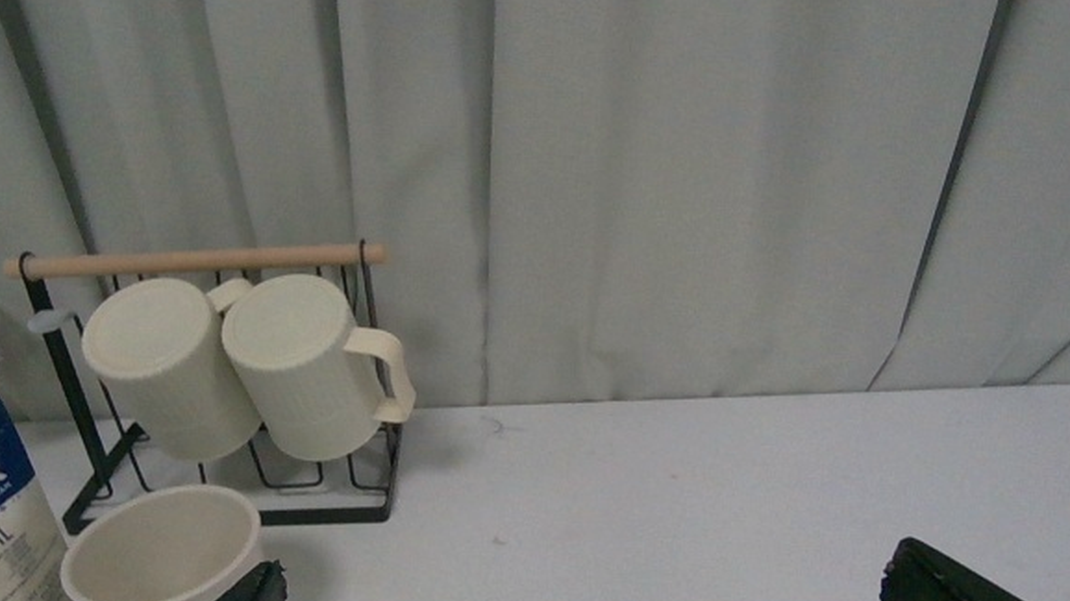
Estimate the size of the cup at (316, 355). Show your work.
Actual size ≈ 11.7 cm
Edges: (275, 278), (363, 443)
Size in the image = √((363 - 275)² + (443 - 278)²) = 187 px
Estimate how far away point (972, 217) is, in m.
0.533
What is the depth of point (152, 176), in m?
0.486
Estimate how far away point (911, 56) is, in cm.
46.5
